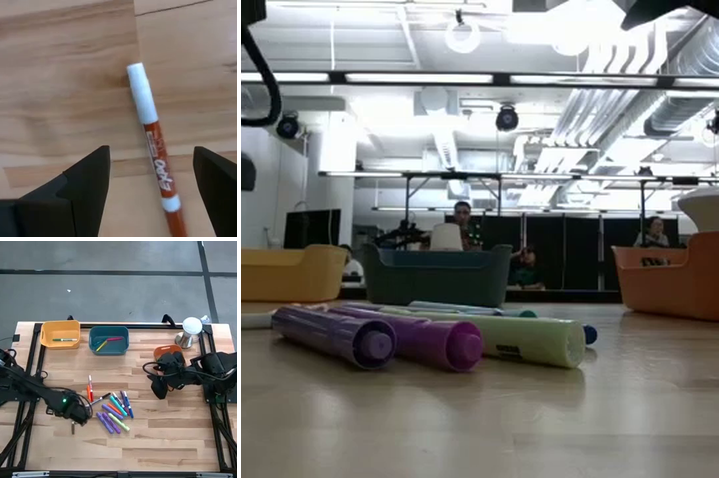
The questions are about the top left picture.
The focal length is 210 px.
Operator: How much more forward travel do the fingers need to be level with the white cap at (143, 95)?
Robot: About 0.015 metres
